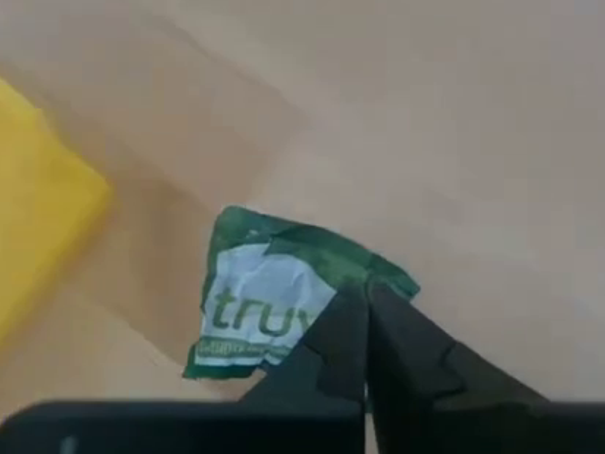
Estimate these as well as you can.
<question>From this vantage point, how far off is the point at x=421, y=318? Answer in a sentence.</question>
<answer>The distance from the camera to the point at x=421, y=318 is 8.4 cm.</answer>
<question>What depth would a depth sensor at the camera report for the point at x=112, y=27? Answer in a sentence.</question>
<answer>The distance from the camera to the point at x=112, y=27 is 18.4 cm.</answer>
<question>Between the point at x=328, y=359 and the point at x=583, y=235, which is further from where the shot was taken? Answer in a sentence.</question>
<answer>In terms of distance to the camera, between the point at x=583, y=235 and the point at x=328, y=359 the larger belongs to the point at x=583, y=235.</answer>
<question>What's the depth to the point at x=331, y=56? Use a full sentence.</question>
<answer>The distance from the camera to the point at x=331, y=56 comes out to 16.6 cm.</answer>
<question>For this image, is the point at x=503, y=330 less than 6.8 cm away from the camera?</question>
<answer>no</answer>
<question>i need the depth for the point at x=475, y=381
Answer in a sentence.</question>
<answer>The range from the camera to the point at x=475, y=381 is 6.1 cm.</answer>
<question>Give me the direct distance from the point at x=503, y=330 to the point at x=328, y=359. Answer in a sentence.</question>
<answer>The straight-line distance between the point at x=503, y=330 and the point at x=328, y=359 is 9.6 cm.</answer>
